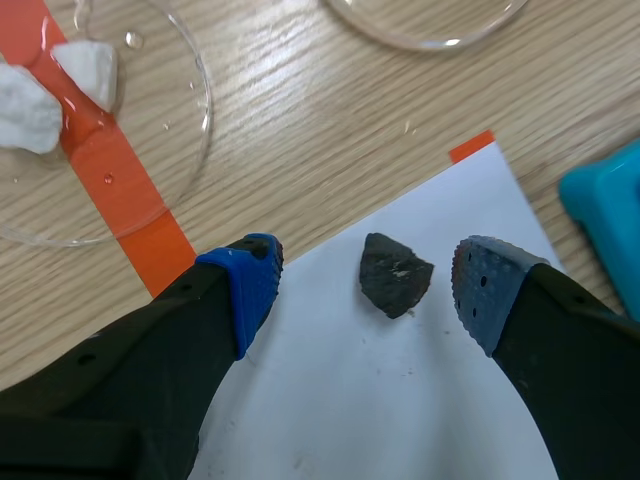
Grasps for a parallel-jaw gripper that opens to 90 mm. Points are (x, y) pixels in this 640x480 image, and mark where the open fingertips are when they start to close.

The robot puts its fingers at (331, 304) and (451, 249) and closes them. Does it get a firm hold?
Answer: Yes

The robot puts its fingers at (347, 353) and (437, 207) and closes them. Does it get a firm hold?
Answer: Yes

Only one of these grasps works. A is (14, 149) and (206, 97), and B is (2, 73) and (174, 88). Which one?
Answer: B

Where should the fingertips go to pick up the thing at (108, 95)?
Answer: [[59, 117], [143, 34]]

